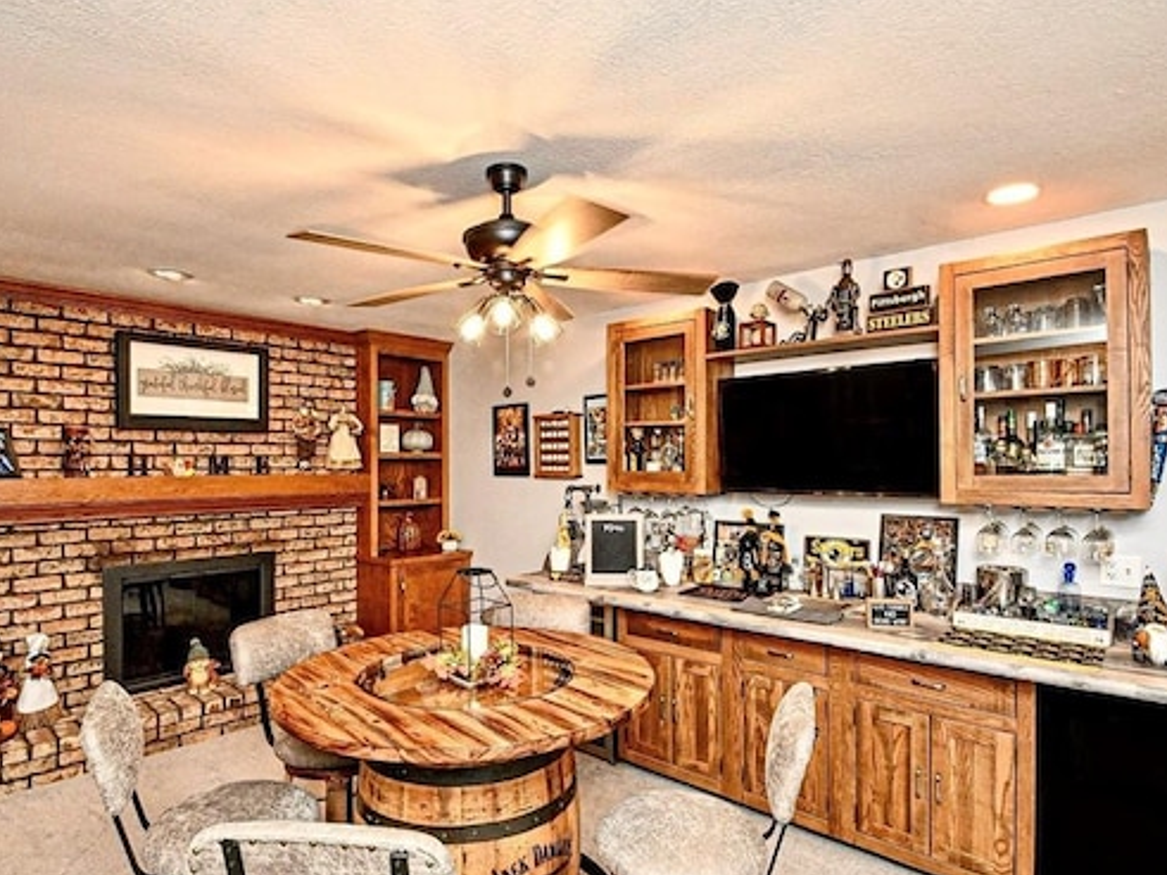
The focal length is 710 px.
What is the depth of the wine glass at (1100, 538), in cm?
275.5
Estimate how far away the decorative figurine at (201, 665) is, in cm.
431.6
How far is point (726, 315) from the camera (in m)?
3.723
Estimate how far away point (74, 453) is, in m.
4.004
